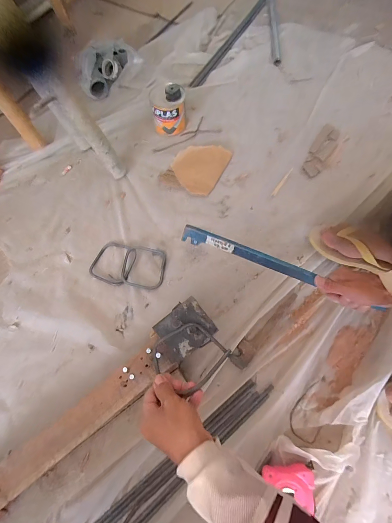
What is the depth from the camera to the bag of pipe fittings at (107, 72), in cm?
81.8
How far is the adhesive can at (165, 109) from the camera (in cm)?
72.7
